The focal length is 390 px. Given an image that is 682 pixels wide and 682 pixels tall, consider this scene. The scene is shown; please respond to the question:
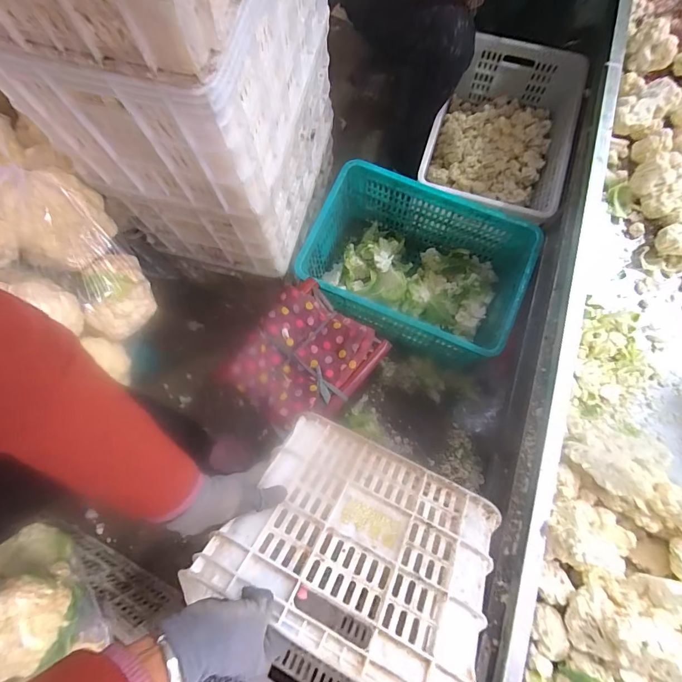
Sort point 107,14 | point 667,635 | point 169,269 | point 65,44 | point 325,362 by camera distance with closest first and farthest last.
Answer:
point 107,14, point 65,44, point 667,635, point 325,362, point 169,269

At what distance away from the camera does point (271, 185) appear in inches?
27.56

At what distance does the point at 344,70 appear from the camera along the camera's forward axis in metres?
1.379

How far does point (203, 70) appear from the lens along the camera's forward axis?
1.410 ft

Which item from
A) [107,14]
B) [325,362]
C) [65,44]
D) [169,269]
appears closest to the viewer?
[107,14]

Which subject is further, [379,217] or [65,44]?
[379,217]

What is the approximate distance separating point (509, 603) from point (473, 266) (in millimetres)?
822

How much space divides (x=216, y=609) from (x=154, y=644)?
54mm

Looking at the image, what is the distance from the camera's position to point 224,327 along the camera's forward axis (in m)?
1.126

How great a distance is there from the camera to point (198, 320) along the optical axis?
1.136 meters

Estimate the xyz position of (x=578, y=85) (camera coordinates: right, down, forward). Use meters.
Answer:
(0.681, -0.734, 1.121)

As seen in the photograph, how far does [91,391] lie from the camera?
345mm

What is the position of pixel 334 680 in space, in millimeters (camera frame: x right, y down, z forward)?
(-13, 669, 769)

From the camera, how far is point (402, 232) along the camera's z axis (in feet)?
3.870

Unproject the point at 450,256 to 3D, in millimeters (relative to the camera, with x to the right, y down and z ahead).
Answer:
(319, -248, 1138)

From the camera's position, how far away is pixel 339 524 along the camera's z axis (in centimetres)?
49.9

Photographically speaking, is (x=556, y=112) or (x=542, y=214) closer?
(x=542, y=214)

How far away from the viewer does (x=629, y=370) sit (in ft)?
2.427

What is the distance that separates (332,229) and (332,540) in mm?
796

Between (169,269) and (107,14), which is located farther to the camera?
(169,269)

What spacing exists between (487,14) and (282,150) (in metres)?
1.056

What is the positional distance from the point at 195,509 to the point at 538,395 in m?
0.620

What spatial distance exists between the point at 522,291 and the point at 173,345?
36.77 inches
